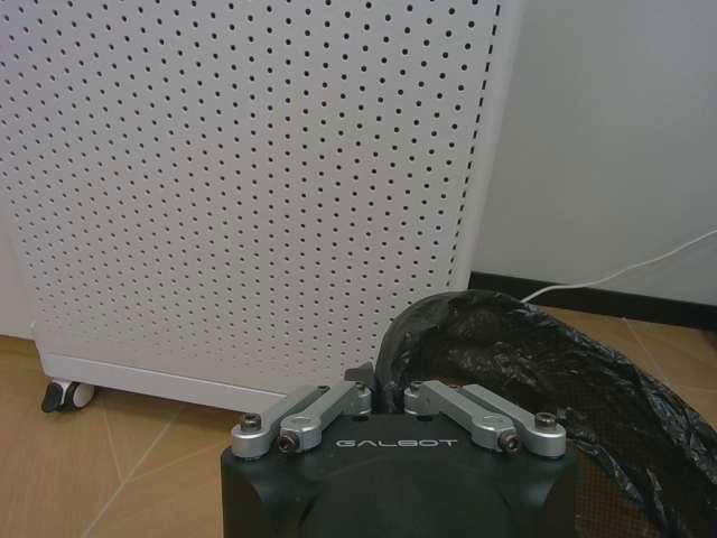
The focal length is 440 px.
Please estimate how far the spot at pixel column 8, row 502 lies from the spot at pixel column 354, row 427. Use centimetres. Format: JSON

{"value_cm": 55}

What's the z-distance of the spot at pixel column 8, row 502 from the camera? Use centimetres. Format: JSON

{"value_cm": 49}

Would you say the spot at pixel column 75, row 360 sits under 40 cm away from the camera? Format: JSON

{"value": false}

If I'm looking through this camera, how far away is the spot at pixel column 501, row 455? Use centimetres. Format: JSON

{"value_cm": 14}

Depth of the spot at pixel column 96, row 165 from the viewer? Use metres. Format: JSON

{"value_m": 0.45}

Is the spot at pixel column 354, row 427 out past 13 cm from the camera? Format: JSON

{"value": true}

